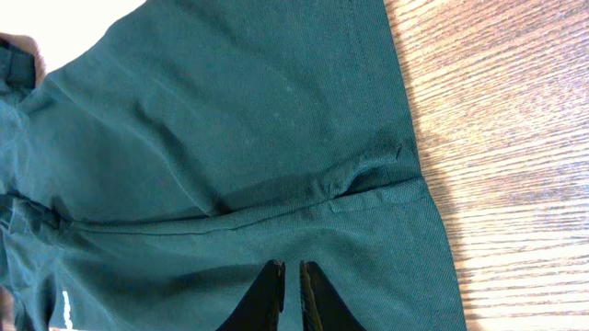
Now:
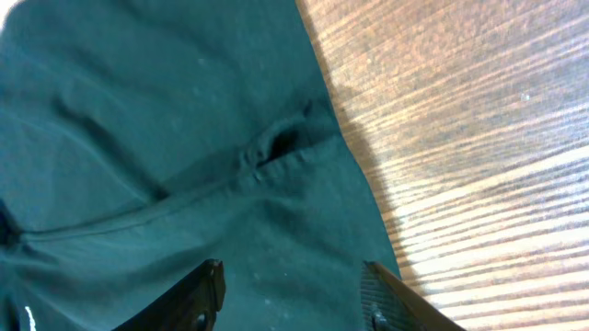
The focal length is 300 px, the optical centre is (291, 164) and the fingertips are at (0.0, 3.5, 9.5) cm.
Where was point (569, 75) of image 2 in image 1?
out of view
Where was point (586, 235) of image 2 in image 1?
out of view
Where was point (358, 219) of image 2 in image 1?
[429, 264]
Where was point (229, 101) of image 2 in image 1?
[309, 129]
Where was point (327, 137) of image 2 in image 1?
[410, 179]
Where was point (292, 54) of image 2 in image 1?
[383, 95]
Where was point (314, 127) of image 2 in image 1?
[397, 167]
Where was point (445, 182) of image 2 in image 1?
[529, 242]
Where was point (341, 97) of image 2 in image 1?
[427, 143]
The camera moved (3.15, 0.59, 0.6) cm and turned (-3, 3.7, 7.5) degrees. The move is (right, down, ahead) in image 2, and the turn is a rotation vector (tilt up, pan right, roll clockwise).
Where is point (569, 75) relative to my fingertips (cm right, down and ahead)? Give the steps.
Same point in image 1: out of view, so can't triangulate
Estimated depth ~ 11.0 cm
Right of the camera = (x - centre x) * depth / focal length = (569 - 291) * 11.0 / 300 = 10.2 cm
Down from the camera = (y - centre y) * depth / focal length = (75 - 164) * 11.0 / 300 = -3.3 cm
From the fingertips = (right, down, depth) - fingertips = (10.2, -3.3, 11.0) - (0.0, 3.5, 9.5) = (10.2, -6.8, 1.5) cm
Would the fingertips close on that exact spot? no
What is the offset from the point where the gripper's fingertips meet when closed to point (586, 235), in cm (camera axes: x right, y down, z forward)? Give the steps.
Same point in image 1: out of view, so can't triangulate
Estimated depth ~ 12.1 cm
Right of the camera = (x - centre x) * depth / focal length = (586 - 291) * 12.1 / 300 = 11.9 cm
Down from the camera = (y - centre y) * depth / focal length = (235 - 164) * 12.1 / 300 = 2.9 cm
From the fingertips = (right, down, depth) - fingertips = (11.9, 2.9, 12.1) - (0.0, 3.5, 9.5) = (11.9, -0.6, 2.6) cm
Would the fingertips close on that exact spot? no
